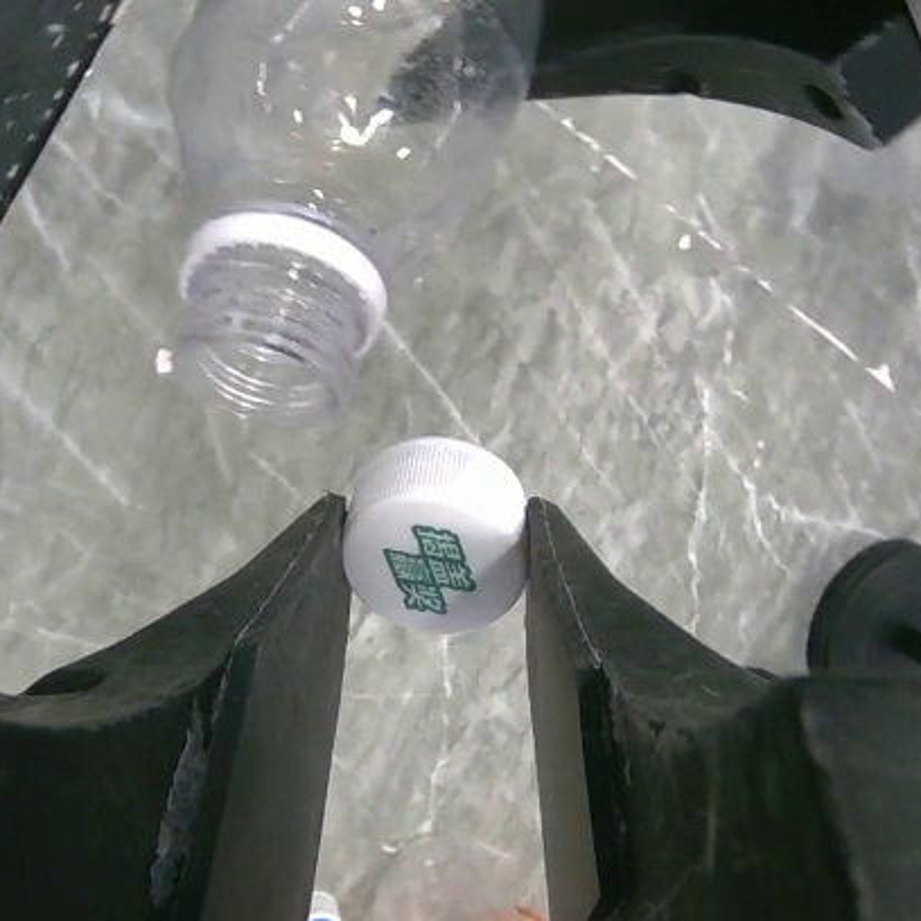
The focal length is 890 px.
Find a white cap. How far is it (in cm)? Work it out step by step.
Pixel: (436, 560)
Edge pixels: (435, 439), (435, 633)
Span in pixels = 633 - 439 = 194 px
Actual span ≈ 3.1 cm
Distance = focal length · actual span / span in pixels = 890 · 3.1 / 194 = 14.2 cm
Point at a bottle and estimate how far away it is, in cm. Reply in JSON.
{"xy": [355, 55], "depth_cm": 13.2}
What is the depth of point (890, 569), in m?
0.52
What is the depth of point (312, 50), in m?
0.13
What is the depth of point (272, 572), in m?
0.11
